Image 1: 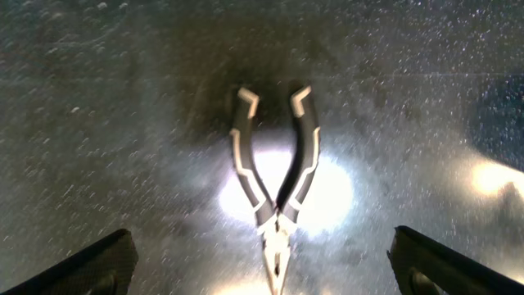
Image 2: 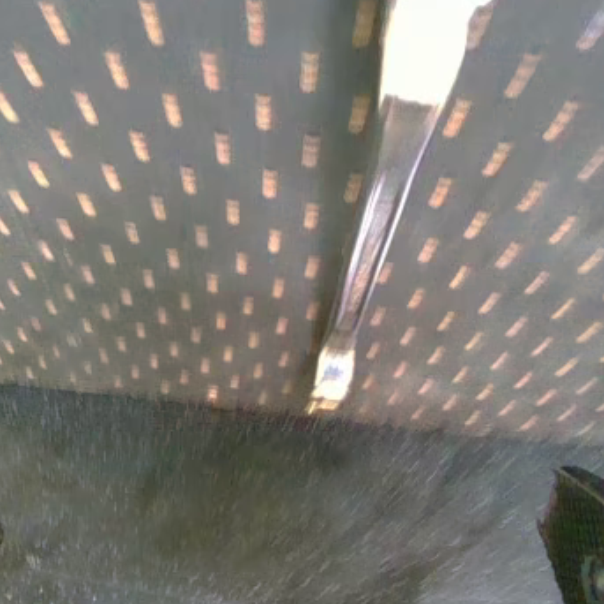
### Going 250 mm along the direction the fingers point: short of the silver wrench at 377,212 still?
Nope.

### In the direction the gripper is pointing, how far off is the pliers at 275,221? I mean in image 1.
75 mm.

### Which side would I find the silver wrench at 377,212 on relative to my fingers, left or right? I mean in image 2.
Right.

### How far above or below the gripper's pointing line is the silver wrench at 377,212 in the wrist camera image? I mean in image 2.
Up: 19 mm.

